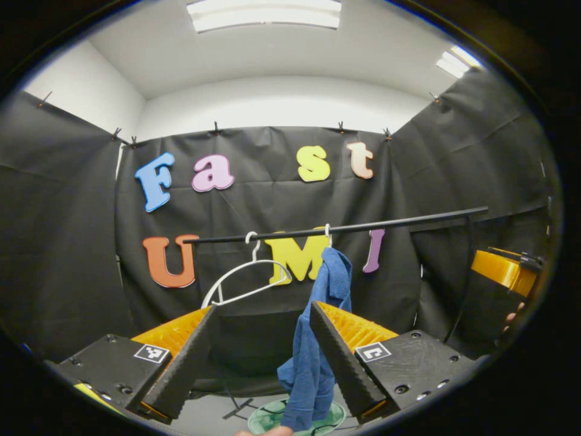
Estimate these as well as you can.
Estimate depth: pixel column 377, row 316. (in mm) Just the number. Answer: 892
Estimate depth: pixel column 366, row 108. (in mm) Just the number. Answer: 1575
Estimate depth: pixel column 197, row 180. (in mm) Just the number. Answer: 861
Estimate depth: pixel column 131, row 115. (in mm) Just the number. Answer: 1100
